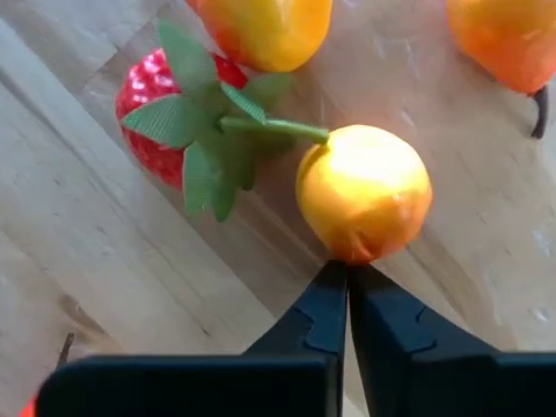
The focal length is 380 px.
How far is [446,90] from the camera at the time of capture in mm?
95

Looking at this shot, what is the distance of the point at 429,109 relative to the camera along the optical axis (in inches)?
3.80

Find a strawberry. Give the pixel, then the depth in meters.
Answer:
(163, 116), 0.077 meters

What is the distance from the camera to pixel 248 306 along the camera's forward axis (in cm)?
11.5

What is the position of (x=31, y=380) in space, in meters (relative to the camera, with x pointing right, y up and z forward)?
(-0.078, -0.055, 0.128)

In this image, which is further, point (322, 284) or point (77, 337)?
point (77, 337)

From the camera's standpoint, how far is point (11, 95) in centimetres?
10.8

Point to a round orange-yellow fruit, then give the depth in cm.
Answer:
(363, 190), 8.4 cm

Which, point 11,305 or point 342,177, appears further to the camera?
point 11,305

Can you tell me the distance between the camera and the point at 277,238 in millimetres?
109

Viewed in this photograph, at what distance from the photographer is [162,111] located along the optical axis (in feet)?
0.251

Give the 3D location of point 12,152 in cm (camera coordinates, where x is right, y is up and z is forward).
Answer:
(-7.4, 1.6, 11.2)

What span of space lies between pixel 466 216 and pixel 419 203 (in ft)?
0.082

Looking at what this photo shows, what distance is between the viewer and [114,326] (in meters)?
0.120

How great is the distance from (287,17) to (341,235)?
0.048m

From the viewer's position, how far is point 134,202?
11.1 cm

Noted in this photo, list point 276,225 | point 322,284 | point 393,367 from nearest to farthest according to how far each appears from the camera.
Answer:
point 393,367 → point 322,284 → point 276,225

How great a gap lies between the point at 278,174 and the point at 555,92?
77 millimetres
